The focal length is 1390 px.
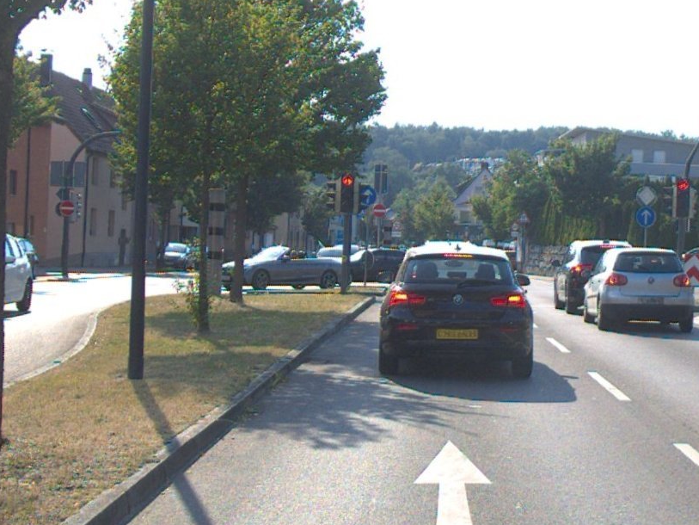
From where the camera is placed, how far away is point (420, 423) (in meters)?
11.6

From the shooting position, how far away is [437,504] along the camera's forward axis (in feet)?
26.2

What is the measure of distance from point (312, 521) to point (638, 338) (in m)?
15.9

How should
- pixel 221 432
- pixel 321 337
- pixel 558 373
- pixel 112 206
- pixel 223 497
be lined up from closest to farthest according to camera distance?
pixel 223 497
pixel 221 432
pixel 558 373
pixel 321 337
pixel 112 206

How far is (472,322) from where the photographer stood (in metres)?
15.2

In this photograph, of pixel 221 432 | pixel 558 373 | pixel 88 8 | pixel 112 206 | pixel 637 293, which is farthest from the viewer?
pixel 112 206

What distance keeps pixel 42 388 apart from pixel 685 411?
5778 millimetres

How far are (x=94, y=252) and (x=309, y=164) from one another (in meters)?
48.7

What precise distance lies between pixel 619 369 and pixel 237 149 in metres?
5.91

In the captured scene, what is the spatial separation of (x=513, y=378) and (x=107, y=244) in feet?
215

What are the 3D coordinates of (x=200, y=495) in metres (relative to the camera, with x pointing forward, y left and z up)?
(8.37, 0.87, -1.31)

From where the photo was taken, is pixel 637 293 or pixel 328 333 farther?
pixel 637 293

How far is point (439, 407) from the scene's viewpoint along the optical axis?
12665 mm

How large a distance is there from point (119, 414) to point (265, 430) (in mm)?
1203

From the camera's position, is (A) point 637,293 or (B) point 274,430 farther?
(A) point 637,293

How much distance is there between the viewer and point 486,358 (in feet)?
51.2

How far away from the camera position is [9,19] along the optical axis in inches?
335

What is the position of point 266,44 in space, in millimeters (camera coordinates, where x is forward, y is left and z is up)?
(19097, 1122, 2840)

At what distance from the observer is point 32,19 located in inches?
332

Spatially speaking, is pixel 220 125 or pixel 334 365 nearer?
pixel 334 365

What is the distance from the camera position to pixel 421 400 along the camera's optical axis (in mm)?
13302

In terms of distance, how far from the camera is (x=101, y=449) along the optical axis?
28.9 feet

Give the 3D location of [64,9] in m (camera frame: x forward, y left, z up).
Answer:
(8.32, 1.67, 1.42)
